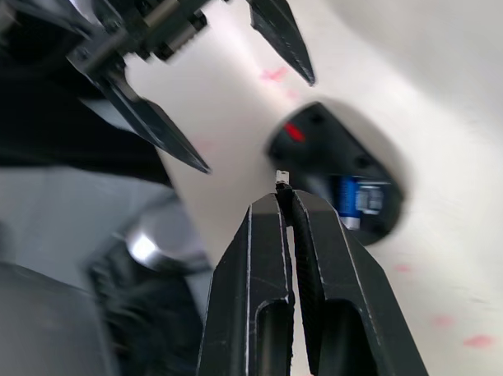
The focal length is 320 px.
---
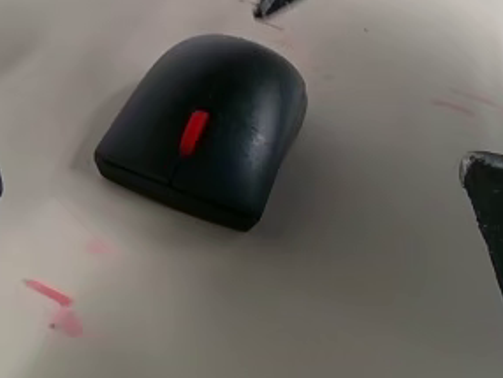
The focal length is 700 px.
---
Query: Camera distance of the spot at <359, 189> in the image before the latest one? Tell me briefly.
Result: About 20.2 centimeters.
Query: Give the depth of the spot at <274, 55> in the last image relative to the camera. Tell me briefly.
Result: The spot at <274, 55> in the last image sits about 27.5 centimeters away.
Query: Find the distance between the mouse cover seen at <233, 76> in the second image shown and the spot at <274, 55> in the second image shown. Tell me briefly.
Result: Looks like 3.2 centimeters.
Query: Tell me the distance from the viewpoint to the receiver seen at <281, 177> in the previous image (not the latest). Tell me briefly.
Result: Approximately 11.0 centimeters.
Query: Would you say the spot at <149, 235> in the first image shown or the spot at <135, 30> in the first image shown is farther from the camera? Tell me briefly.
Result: The spot at <149, 235> in the first image shown is more distant.
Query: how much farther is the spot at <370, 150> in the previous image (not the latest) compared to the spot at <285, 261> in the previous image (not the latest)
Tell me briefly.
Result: The spot at <370, 150> in the previous image (not the latest) sits 15.8 centimeters further back.
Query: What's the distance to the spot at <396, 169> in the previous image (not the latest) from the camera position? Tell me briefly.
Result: It's about 21.5 centimeters away.
